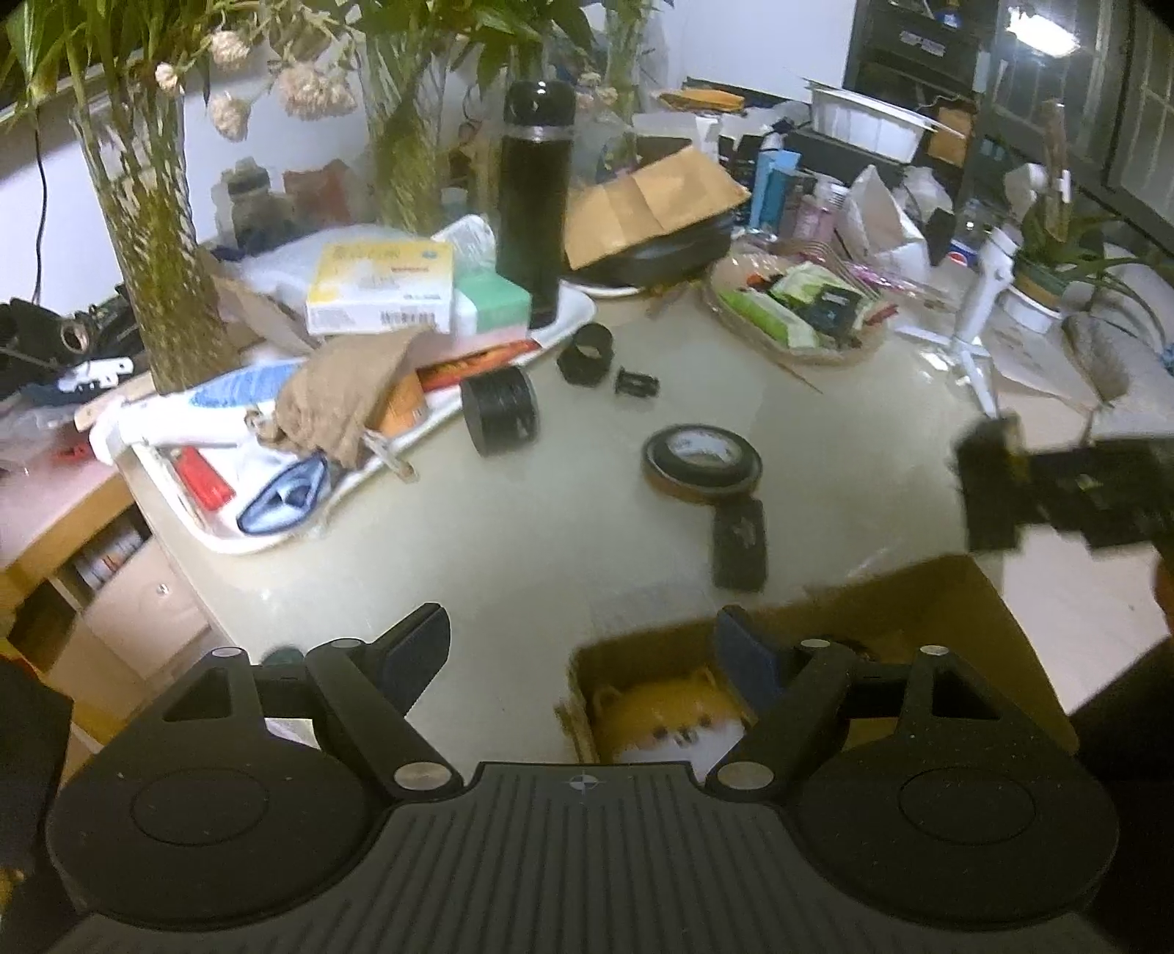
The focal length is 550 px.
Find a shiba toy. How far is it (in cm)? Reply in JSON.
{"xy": [664, 716], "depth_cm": 21.6}
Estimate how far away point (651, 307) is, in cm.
58.0
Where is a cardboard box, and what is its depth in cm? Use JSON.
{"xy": [976, 609], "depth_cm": 24.5}
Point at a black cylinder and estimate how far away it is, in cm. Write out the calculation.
Position in the image: (501, 410)
Edge pixels: (490, 372), (511, 452)
Span in pixels = sqrt((511 - 490)^2 + (452 - 372)^2) = 83 px
Physical span ≈ 5.8 cm
Depth = focal length * physical span / span in pixels = 550 * 5.8 / 83 = 38.4 cm
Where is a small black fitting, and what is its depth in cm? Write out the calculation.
Position in the image: (585, 357)
Edge pixels: (569, 342), (609, 371)
Span in pixels = sqrt((609 - 569)^2 + (371 - 342)^2) = 49 px
Physical span ≈ 4.2 cm
Depth = focal length * physical span / span in pixels = 550 * 4.2 / 49 = 47.1 cm
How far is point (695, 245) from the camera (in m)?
0.568
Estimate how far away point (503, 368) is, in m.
0.371
